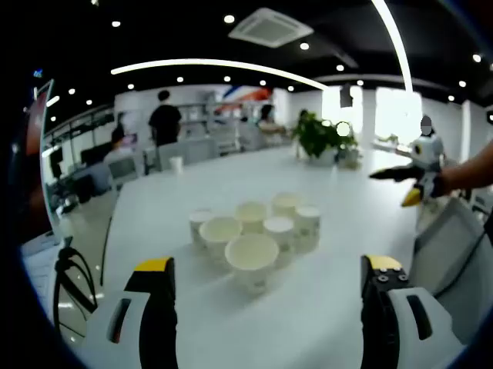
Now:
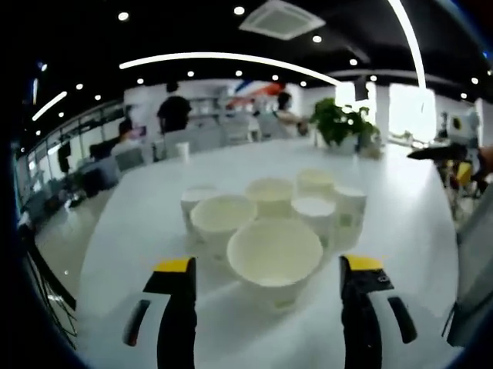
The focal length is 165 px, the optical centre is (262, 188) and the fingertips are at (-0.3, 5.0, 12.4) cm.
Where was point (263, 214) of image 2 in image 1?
[246, 230]
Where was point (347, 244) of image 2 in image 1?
[306, 248]
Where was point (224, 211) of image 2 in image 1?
[220, 227]
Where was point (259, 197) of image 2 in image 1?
[243, 218]
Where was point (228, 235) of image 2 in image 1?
[223, 245]
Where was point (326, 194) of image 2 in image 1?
[290, 215]
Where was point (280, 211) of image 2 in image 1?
[257, 227]
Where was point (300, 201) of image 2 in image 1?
[270, 220]
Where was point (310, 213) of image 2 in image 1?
[275, 229]
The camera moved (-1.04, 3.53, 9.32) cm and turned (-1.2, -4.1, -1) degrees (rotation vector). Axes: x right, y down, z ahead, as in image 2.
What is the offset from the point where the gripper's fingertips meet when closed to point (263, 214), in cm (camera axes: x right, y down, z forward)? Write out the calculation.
Match in image 1: (246, 230)
Lens distortion: too large to triangulate
Depth ~ 18.8 cm
Right of the camera = (x - centre x) * depth / focal length = (263 - 262) * 18.8 / 165 = 0.1 cm
Down from the camera = (y - centre y) * depth / focal length = (214 - 188) * 18.8 / 165 = 3.0 cm
Offset = (right, down, depth) - fingertips = (0.1, 3.0, 18.8) - (-0.3, 5.0, 12.4) = (0.4, -2.0, 6.4) cm
Between the fingers? no
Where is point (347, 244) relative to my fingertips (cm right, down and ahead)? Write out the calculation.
Match in image 1: (306, 248)
Lens distortion: too large to triangulate
Depth ~ 20.4 cm
Right of the camera ~ 12.2 cm
Down from the camera ~ 8.0 cm
Offset = (right, down, depth) - fingertips = (12.2, 8.0, 20.4) - (-0.3, 5.0, 12.4) = (12.5, 3.0, 8.0) cm
Between the fingers? no
